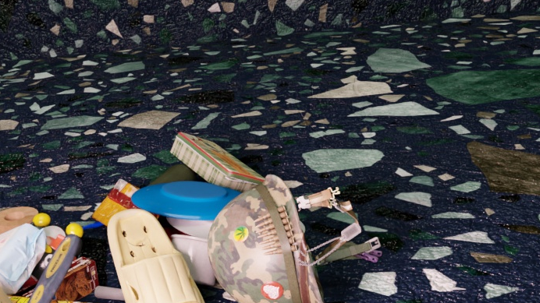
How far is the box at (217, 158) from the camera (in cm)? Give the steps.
Opposite edges: (176, 135), (253, 188)
Real size ~ 19.3 cm
Size in pixels = sqrt((253 - 176)**2 + (188 - 135)**2) = 93 px
Focal length ~ 720 px
Distance from the camera = focal length * real size / size in pixels = 720 * 19.3 / 93 = 149.4 cm
